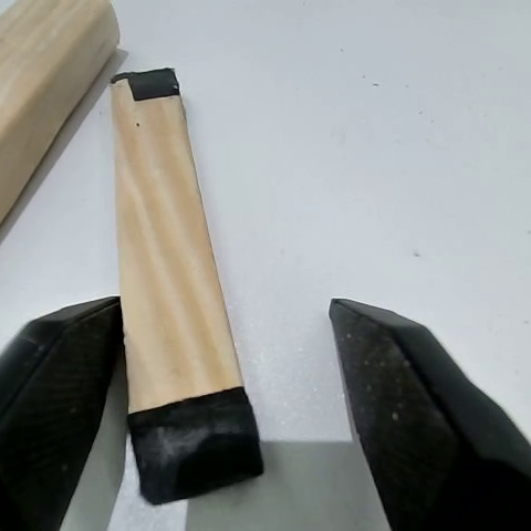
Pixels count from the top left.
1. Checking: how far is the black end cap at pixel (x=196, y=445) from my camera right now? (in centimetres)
7.4 cm.
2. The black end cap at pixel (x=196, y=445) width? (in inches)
1.1 in.
